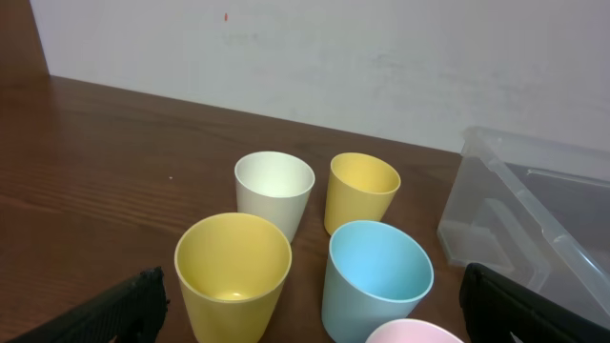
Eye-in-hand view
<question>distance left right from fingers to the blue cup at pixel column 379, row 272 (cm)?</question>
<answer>6.4 to the right</answer>
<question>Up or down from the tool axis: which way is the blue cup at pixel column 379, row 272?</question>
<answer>down</answer>
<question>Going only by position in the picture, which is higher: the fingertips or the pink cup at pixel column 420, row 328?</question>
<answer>the fingertips</answer>
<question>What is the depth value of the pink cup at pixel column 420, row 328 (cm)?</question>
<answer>20.3</answer>
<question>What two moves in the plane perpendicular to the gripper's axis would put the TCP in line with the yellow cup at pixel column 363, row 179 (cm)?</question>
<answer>6.6 to the right / 9.3 down</answer>
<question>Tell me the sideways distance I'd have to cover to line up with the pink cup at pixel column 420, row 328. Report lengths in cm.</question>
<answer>7.6 to the right</answer>
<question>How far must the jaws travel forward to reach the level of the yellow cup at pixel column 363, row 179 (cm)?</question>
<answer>24.8</answer>
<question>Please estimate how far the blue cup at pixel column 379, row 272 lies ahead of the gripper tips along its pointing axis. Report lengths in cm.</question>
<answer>13.4</answer>
